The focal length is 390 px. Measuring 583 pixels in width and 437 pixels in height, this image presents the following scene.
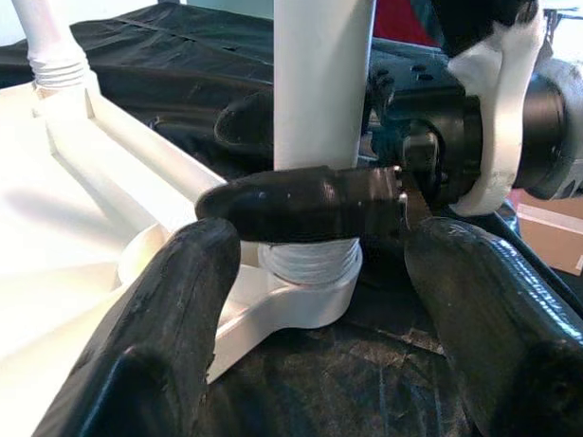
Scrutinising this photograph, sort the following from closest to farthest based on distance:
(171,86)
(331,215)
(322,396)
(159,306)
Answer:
1. (159,306)
2. (331,215)
3. (322,396)
4. (171,86)

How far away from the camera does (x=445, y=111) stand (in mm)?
121

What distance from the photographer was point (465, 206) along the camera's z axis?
0.138 metres

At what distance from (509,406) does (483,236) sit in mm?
31

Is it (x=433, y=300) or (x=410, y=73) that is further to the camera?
(x=410, y=73)

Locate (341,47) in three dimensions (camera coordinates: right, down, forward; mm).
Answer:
(15, -51, 112)

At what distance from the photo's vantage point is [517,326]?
0.197 feet

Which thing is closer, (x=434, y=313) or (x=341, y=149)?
(x=434, y=313)

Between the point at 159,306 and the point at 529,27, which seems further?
the point at 529,27

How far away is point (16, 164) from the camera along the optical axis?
252mm

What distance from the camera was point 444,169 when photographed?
0.411ft

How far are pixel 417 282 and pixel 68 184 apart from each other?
225 millimetres

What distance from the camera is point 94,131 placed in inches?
10.38

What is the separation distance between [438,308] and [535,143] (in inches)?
3.30

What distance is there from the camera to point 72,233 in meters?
0.201

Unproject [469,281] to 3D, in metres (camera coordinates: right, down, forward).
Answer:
(0.034, 0.012, 0.072)

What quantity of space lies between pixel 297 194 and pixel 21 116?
0.861 ft

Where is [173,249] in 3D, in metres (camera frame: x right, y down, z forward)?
(-0.024, 0.006, 0.077)

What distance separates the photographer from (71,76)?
29.8 centimetres

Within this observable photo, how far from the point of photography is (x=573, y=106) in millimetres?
128

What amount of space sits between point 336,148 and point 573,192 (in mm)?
92

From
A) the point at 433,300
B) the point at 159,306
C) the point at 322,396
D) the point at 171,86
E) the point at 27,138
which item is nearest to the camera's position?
the point at 159,306

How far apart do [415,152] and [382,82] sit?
0.030m
